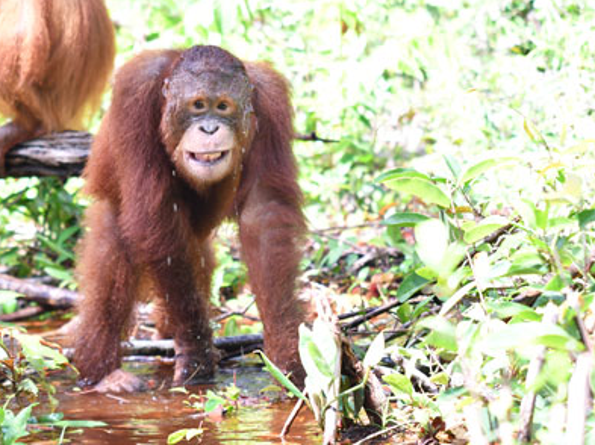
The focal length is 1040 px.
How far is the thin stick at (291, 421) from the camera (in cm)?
273.0
